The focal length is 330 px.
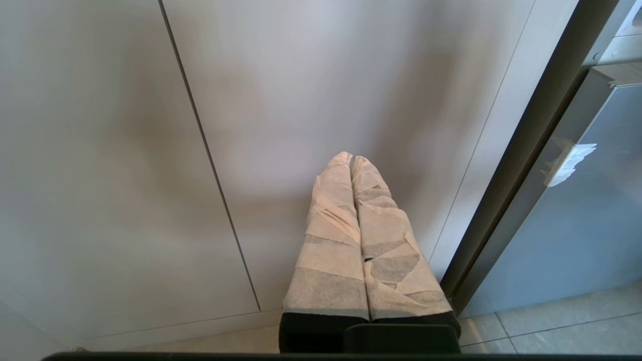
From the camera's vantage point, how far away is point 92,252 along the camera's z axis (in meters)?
0.580

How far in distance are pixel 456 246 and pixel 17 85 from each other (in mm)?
877

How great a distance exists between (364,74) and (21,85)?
15.78 inches

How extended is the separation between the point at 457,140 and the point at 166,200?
1.635 feet

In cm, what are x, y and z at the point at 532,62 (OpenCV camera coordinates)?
(31.9, -18.5, 48.9)

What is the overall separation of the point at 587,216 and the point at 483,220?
195 millimetres

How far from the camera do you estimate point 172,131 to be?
442 mm

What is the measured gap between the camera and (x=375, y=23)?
0.396m

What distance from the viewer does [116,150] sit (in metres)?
0.444

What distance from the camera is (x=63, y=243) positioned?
1.802ft

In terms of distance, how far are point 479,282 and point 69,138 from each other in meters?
0.890

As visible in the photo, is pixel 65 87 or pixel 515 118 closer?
pixel 65 87

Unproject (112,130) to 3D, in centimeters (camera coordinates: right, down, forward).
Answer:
(-26.8, -7.2, 42.2)

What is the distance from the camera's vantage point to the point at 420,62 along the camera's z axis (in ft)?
1.470

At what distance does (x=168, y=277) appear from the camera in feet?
2.234

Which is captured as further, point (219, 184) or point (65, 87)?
point (219, 184)

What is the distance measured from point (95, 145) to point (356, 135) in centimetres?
36.6

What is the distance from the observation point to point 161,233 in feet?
1.901

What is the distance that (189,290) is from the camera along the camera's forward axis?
2.417ft

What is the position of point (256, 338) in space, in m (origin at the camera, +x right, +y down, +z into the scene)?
(-0.184, 0.437, 0.939)
